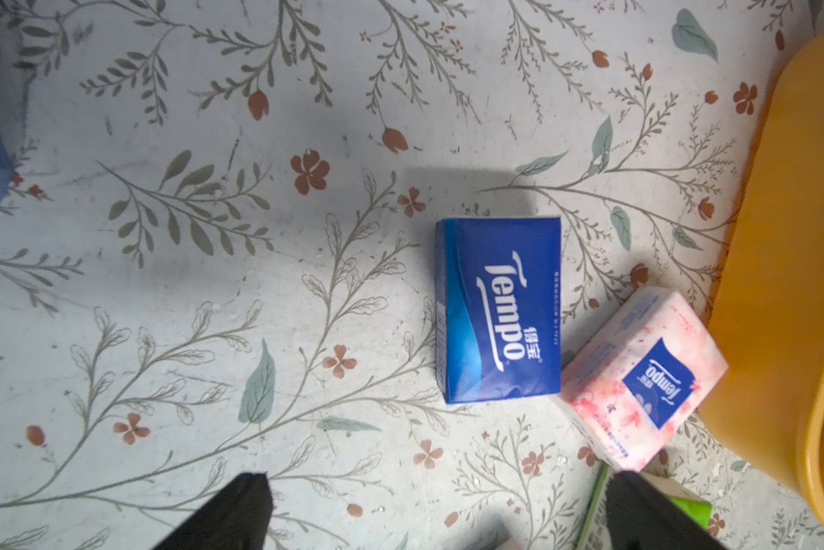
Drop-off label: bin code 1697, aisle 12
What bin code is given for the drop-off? Bin code 1697
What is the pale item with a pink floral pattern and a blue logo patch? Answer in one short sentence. It is a packet of Tempo tissues.
How far is it from the dark blue packet near [500, 309] over to the pink packet near [642, 372] (m)? Number only. 0.076
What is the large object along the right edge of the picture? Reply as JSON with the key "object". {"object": "yellow-orange plastic container"}
Please work out how wide the pink packet near [642, 372] is. (in m) Number only. 0.073
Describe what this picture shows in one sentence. Two Tempo tissue packets, one blue and one pink and white, lie on a floral-patterned surface beside a yellow-orange container, with dark gripper tips at the bottom edge.
